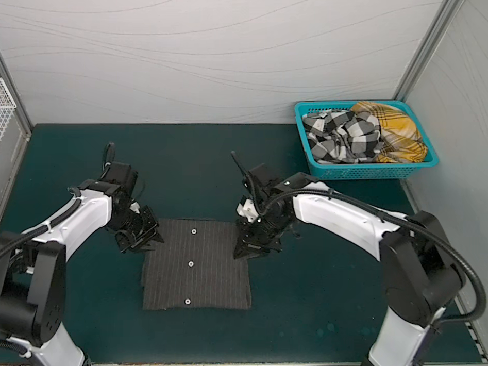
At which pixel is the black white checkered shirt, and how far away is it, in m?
(335, 135), 1.120 m
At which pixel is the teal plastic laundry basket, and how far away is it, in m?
(390, 171), 1.059 m
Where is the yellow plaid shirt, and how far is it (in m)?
(402, 143), 1.055 m
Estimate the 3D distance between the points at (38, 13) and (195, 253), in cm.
73.0
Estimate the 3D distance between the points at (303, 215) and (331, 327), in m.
0.353
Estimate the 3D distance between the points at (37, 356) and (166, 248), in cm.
42.8
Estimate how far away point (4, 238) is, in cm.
49.2
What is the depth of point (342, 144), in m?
1.092
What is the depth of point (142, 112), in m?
1.237
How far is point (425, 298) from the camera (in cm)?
48.6
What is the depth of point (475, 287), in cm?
43.9
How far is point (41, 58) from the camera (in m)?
1.067
